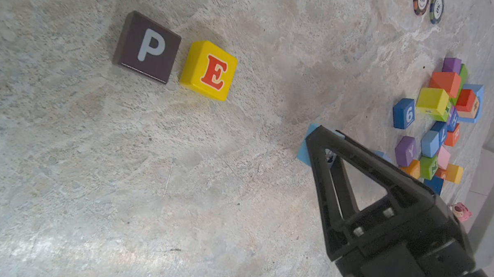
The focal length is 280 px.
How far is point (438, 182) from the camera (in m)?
0.47
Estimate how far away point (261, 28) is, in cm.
21.6
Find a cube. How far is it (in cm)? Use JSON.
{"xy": [406, 106], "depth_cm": 36.1}
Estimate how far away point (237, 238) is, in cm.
24.2
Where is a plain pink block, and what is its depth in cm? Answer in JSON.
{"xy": [444, 155], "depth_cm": 47.7}
